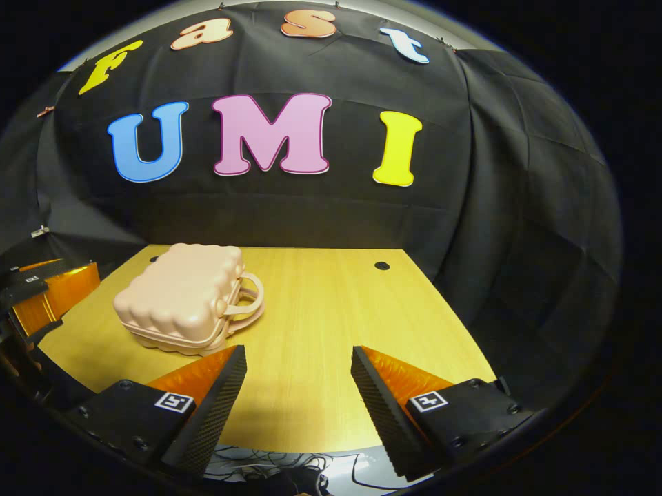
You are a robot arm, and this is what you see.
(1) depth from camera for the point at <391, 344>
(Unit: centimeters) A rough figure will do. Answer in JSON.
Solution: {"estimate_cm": 45}
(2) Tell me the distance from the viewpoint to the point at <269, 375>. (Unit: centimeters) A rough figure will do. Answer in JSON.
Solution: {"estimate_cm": 34}
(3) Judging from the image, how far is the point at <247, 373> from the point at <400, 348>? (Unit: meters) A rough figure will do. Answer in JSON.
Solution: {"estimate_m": 0.33}
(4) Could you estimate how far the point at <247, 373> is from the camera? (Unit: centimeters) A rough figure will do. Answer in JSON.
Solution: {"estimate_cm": 33}
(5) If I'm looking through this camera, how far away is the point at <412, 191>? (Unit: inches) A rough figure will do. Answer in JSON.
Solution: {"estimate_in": 30}
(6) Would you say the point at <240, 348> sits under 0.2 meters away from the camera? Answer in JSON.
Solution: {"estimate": true}
